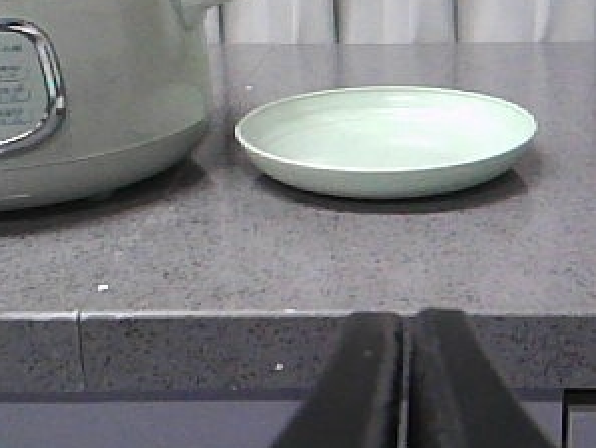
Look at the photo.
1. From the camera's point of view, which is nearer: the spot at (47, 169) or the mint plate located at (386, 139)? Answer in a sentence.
That's the spot at (47, 169).
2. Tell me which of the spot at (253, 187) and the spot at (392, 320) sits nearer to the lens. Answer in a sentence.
The nearer one is the spot at (392, 320).
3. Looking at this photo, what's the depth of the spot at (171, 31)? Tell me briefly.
Close to 24.1 inches.
